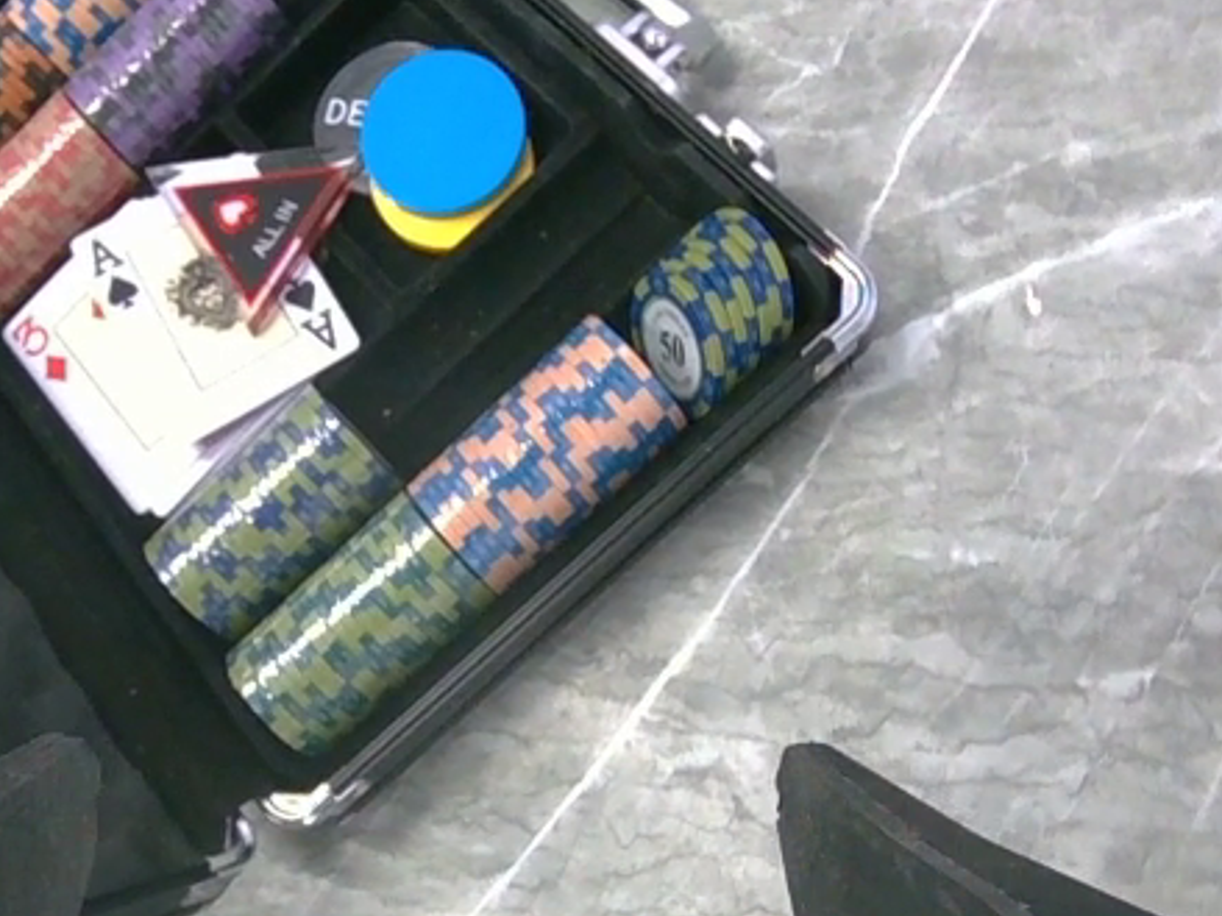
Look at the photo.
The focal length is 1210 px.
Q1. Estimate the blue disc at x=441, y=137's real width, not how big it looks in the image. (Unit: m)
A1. 0.049 meters or so.

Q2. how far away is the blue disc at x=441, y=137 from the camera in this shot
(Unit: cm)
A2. Approximately 35.7 centimeters.

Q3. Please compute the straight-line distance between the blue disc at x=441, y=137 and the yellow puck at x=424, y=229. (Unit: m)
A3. About 0.027 meters, straight-line.

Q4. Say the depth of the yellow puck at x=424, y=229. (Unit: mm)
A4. 362 millimeters.

